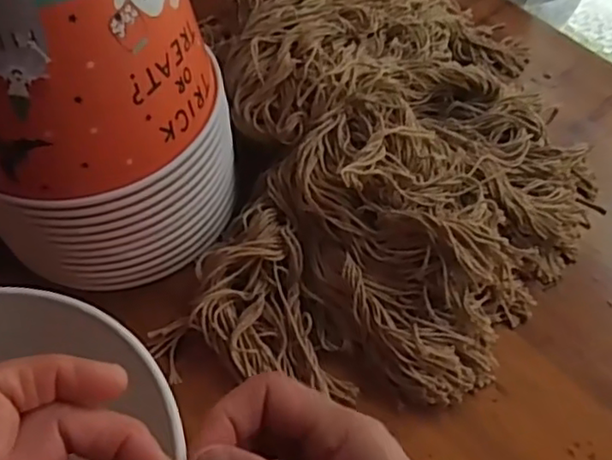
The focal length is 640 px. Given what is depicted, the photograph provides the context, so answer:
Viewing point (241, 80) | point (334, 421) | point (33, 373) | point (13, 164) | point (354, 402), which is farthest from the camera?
point (241, 80)

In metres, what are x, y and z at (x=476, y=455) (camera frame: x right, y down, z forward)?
(0.095, 0.126, 0.349)

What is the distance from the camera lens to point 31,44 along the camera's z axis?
28.2 centimetres

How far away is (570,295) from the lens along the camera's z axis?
1.332 ft

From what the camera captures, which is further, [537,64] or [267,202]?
[537,64]

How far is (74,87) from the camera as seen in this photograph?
302mm

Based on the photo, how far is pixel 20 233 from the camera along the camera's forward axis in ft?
1.289

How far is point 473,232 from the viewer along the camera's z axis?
1.197ft

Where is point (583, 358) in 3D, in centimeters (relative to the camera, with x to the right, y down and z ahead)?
(17.0, 7.9, 38.3)

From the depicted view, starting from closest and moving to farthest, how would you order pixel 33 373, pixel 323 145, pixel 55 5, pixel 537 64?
pixel 33 373
pixel 55 5
pixel 323 145
pixel 537 64

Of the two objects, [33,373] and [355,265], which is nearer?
[33,373]

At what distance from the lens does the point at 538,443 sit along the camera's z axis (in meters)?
0.352

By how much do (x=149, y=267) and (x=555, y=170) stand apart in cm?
27.9

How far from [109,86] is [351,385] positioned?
0.208 m

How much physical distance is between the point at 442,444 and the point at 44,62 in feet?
0.915

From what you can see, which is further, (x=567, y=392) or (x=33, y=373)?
(x=567, y=392)

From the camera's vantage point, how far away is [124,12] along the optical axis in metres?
0.297

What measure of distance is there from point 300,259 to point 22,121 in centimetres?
16.8

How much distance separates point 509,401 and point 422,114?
8.39 inches

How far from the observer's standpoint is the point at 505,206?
0.404 metres

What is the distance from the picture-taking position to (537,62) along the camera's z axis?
1.759 feet

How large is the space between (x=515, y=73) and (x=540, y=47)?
0.039m

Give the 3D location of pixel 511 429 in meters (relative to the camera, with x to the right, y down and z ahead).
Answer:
(0.118, 0.114, 0.357)
